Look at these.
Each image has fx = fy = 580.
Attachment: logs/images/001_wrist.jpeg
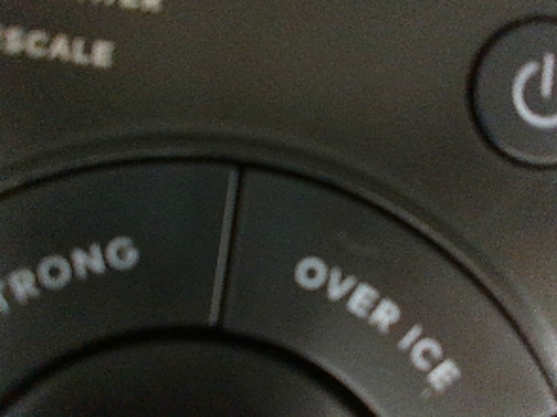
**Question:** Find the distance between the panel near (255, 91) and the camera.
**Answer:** 45 mm.

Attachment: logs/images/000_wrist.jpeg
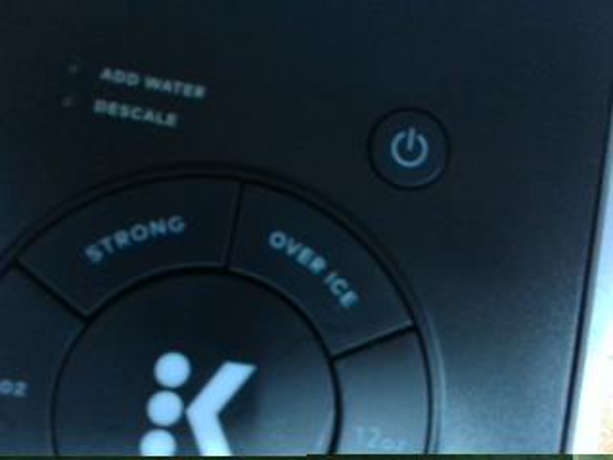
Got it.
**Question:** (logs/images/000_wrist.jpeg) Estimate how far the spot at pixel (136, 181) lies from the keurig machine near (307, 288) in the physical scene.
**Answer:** 28 mm.

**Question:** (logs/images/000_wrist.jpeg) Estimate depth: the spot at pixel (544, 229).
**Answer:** 89 mm.

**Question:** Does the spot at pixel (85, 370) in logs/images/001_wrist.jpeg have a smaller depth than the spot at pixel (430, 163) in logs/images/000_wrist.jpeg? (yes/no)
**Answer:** Yes.

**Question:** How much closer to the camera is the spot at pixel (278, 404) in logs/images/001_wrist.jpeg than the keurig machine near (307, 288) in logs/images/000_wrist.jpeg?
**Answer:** 39 mm.

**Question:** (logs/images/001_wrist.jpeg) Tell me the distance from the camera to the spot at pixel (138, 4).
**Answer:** 45 mm.

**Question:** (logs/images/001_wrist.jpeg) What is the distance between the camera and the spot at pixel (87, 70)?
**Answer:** 44 mm.

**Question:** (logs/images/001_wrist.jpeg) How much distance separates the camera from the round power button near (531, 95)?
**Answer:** 47 mm.

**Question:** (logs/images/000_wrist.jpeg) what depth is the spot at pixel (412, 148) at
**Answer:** 87 mm.

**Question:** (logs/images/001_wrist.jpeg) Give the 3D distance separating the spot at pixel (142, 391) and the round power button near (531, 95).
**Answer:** 39 mm.

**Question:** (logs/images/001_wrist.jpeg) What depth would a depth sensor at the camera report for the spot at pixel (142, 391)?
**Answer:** 45 mm.

